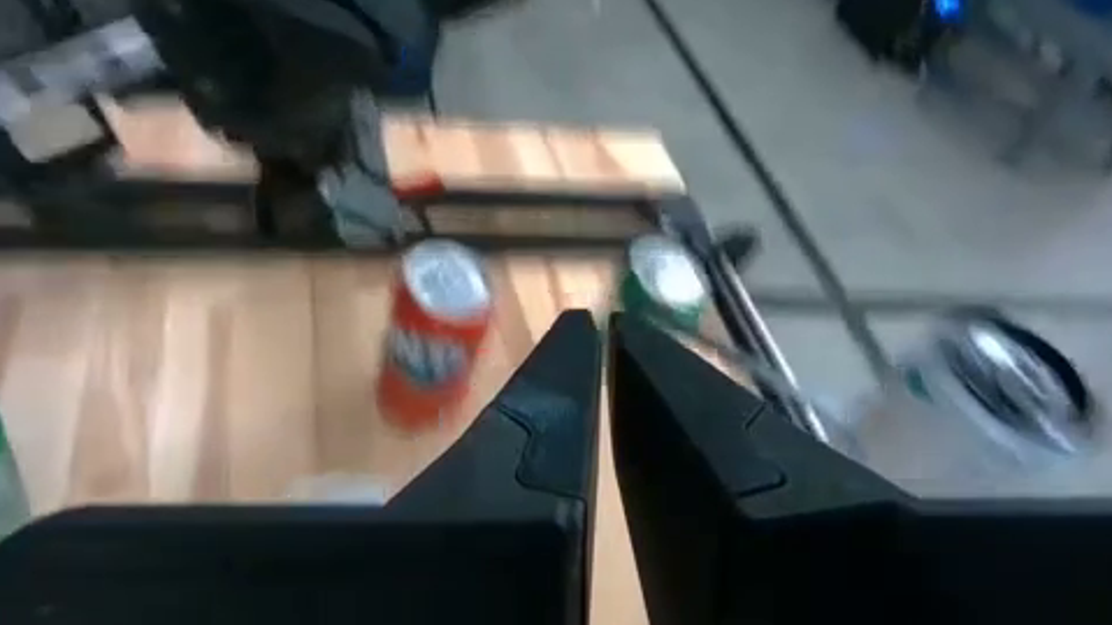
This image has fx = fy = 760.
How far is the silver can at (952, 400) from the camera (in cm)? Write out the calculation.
Real size ≈ 5.5 cm
Edges: (903, 358), (1036, 471)
Apparent size = √((1036 - 903)² + (471 - 358)²) = 175 px
Depth = focal length × real size / apparent size = 760 × 5.5 / 175 = 23.9 cm
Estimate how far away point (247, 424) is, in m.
0.484
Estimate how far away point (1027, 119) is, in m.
3.206
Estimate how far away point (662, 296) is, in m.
0.492
